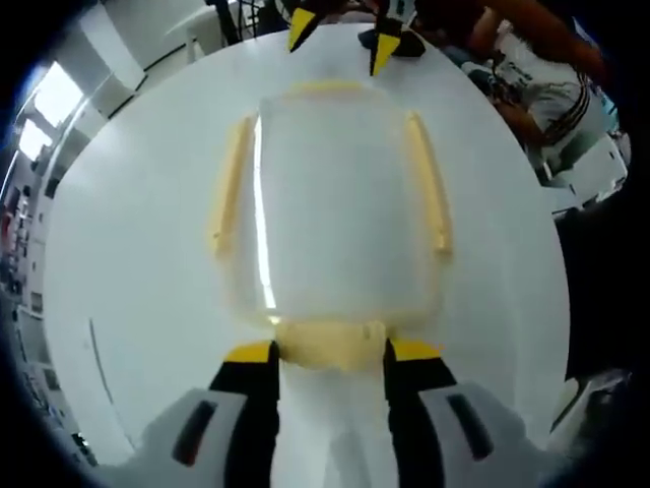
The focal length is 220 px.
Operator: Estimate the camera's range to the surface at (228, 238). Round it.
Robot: 14 cm
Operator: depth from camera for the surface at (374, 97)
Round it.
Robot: 17 cm
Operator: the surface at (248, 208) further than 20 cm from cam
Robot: nope
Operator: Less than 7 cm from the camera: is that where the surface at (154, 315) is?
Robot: nope
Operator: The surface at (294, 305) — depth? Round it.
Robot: 13 cm
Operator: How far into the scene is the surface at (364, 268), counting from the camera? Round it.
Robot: 13 cm
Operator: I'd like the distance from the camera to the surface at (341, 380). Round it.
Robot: 12 cm
